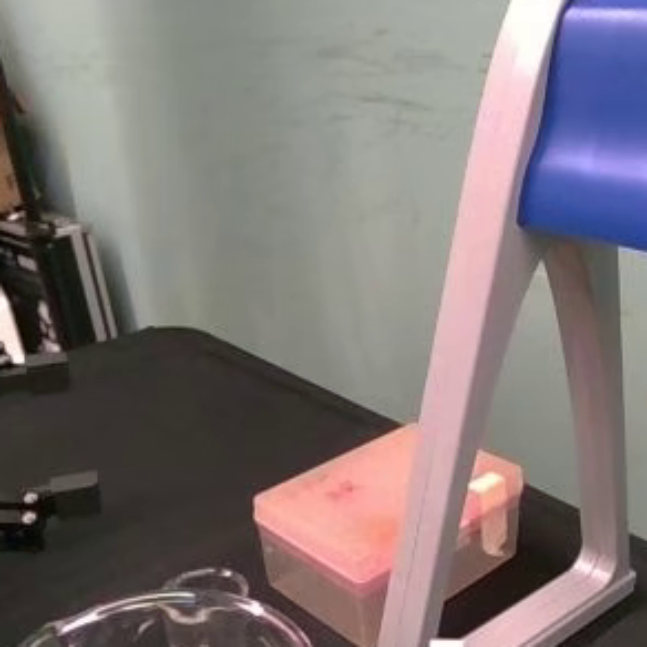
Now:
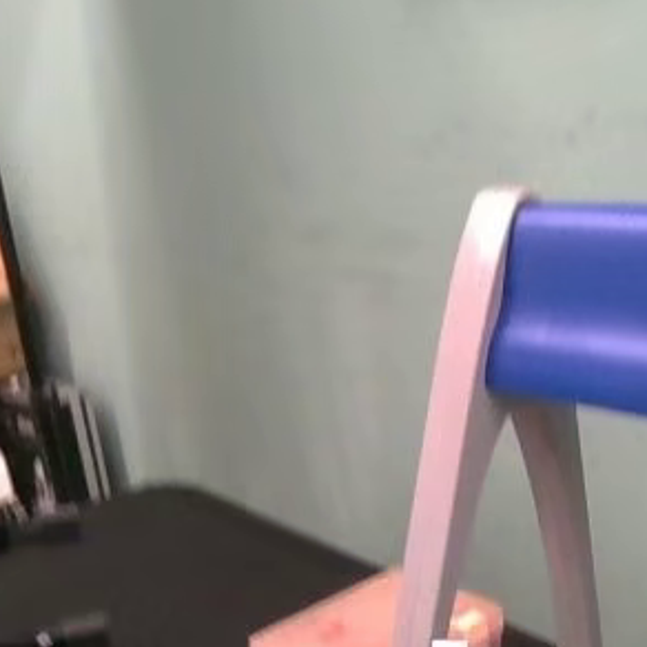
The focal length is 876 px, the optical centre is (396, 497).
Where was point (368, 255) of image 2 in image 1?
[387, 78]
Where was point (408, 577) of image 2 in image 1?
[425, 434]
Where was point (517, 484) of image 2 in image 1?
[539, 335]
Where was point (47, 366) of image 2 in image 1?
[47, 199]
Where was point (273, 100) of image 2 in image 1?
out of view
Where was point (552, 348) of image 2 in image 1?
[598, 178]
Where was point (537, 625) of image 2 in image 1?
[558, 490]
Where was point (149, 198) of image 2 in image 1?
[148, 9]
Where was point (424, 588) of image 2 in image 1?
[440, 451]
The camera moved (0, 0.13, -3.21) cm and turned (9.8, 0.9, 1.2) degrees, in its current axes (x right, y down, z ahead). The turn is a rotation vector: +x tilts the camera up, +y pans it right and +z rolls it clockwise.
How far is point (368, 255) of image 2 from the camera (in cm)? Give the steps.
Same point in image 1: (387, 78)
Lens distortion: small
Without the rotation = (387, 78) rotated by (-9.8, -0.9, -1.2) degrees = (367, 250)
Disparity in y = 250 - 255 = -5 px, too small to triangulate
Depth: about 97.3 cm
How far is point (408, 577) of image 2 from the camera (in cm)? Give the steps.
Same point in image 1: (425, 434)
Lens distortion: small
Without the rotation = (425, 434) rotated by (-9.8, -0.9, -1.2) degrees = (411, 584)
Disparity in y = 584 - 577 = 7 px, too small to triangulate
Depth: about 35.0 cm
